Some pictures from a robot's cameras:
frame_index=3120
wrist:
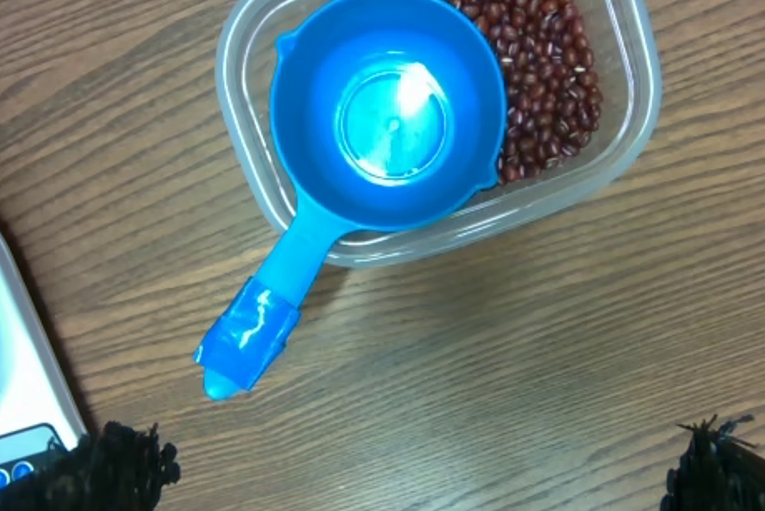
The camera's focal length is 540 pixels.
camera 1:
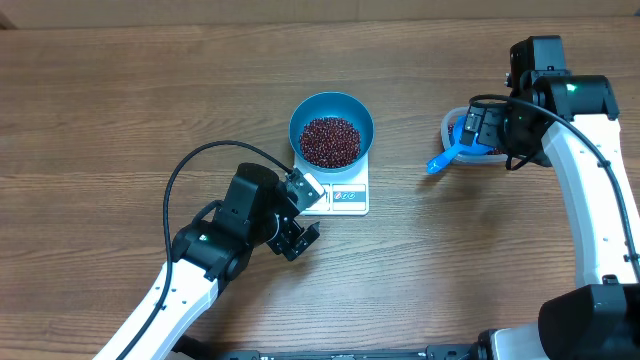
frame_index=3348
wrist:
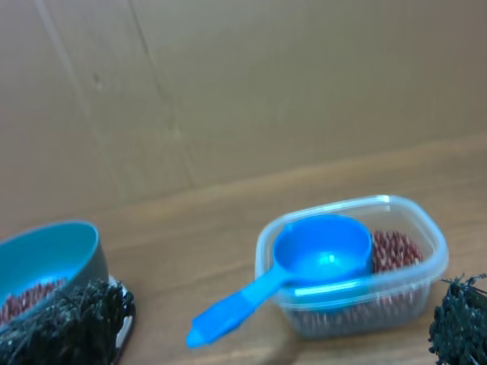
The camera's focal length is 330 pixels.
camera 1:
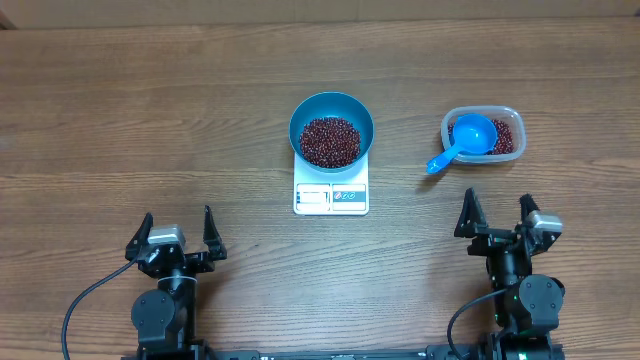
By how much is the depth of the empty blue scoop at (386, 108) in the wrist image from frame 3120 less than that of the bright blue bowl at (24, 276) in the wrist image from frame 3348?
140 mm
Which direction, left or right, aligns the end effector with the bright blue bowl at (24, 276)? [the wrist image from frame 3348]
left
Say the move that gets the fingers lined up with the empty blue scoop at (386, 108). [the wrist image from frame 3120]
left by 16 mm / up by 37 mm
